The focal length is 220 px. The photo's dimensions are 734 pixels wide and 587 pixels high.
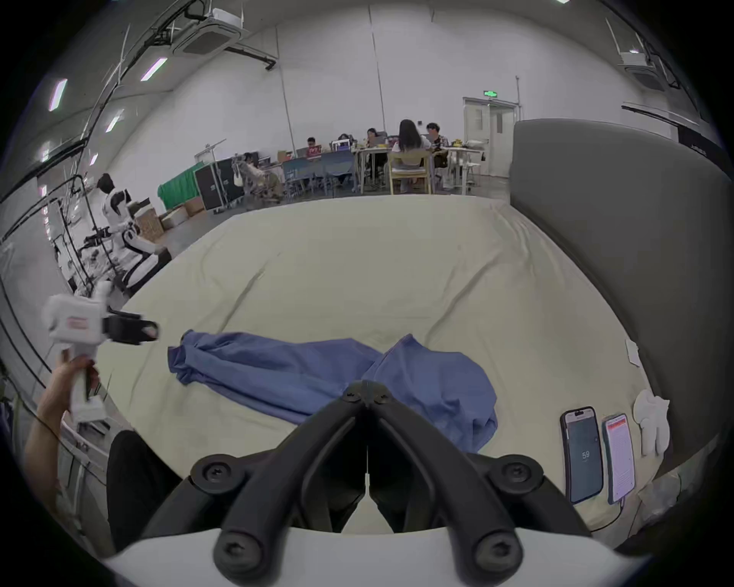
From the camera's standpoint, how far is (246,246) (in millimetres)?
865

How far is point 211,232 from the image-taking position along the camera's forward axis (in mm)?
1208

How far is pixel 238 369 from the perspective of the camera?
1.101 ft

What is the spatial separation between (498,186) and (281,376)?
536.5 cm

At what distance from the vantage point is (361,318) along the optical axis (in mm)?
458

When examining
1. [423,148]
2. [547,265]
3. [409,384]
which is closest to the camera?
[409,384]

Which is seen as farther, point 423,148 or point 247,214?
point 423,148

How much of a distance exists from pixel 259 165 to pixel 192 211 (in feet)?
14.147

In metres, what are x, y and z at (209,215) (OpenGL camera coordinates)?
(-4.344, 2.152, -4.735)

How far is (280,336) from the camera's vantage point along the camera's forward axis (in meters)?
0.438

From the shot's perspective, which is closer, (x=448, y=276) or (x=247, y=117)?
(x=448, y=276)

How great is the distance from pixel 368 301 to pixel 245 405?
1.103ft

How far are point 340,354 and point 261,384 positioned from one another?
14.6 cm

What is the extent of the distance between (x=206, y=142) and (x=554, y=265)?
915.0 centimetres

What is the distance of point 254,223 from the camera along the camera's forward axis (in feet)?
3.776

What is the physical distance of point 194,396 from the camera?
1.040 feet

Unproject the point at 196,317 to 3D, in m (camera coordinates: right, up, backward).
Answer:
(-0.502, -0.071, -0.513)

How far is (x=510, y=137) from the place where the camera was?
4.044 metres

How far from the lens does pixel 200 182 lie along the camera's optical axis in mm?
3912

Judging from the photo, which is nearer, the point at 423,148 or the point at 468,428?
the point at 468,428

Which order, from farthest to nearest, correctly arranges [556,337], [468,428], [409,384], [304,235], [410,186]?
[410,186]
[304,235]
[556,337]
[409,384]
[468,428]

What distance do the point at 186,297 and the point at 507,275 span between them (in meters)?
1.041

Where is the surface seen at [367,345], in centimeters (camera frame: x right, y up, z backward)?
(0.1, -9.6, -40.0)
